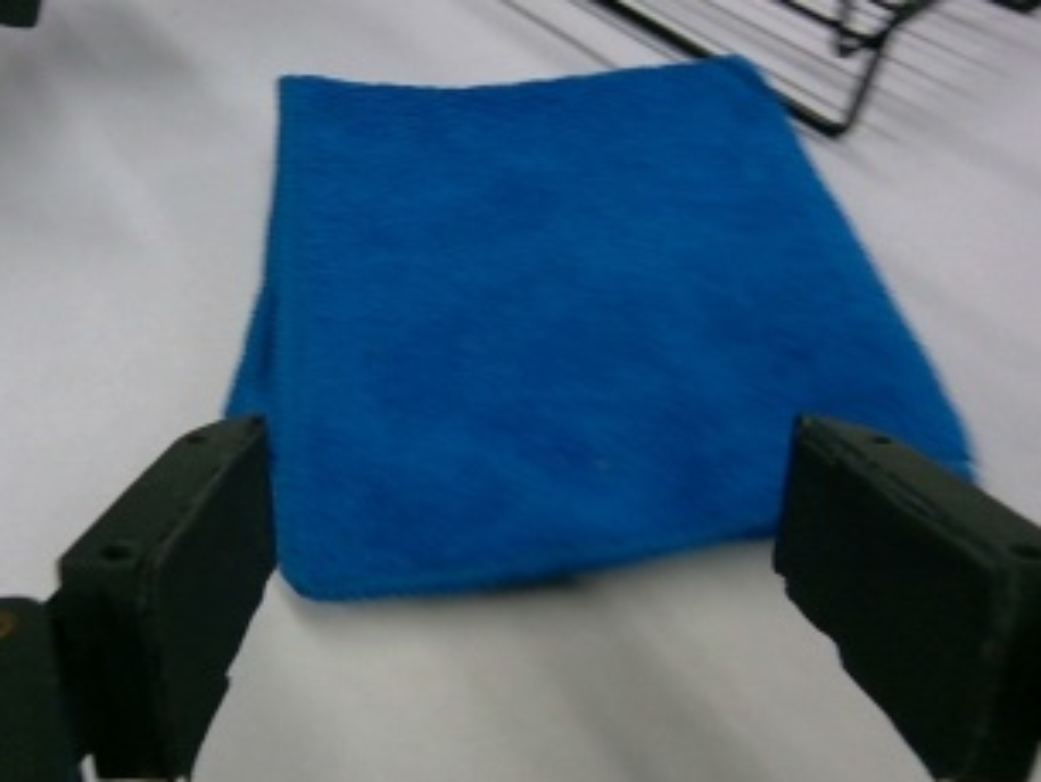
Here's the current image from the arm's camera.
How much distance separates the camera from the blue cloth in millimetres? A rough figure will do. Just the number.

187

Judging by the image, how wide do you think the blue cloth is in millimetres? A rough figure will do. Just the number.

156

